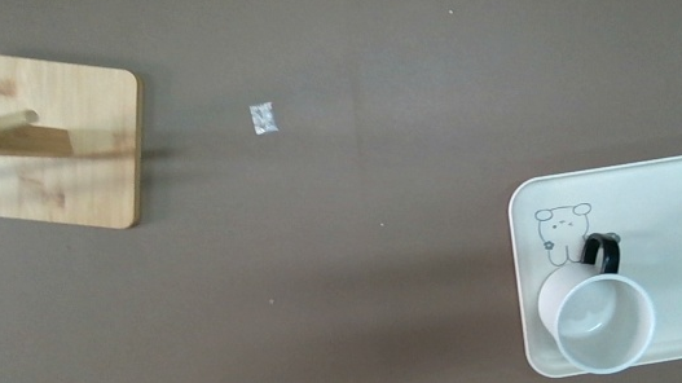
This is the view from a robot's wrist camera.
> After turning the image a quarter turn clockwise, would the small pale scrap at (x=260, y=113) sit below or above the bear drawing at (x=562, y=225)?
Above.
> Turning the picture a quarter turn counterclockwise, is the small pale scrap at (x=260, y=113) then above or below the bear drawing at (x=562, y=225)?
Below.
